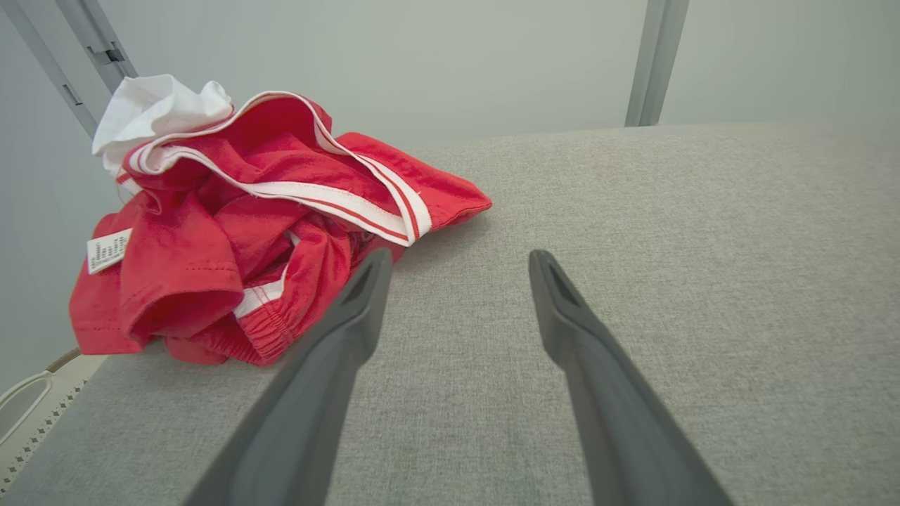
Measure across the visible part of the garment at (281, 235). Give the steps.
Real size: about 16.0 cm
Opposite edges: (272, 362), (293, 93)
Size in pixels = sqrt((293 - 272)^2 + (362 - 93)^2) = 270 px
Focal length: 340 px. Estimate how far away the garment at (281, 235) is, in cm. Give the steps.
Distance = focal length * real size / size in pixels = 340 * 16.0 / 270 = 20.1 cm
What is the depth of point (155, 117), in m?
0.17
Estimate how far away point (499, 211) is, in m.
0.28
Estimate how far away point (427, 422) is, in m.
0.17
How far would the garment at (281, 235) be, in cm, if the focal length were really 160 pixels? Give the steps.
Distance = focal length * real size / size in pixels = 160 * 16.0 / 270 = 9.5 cm
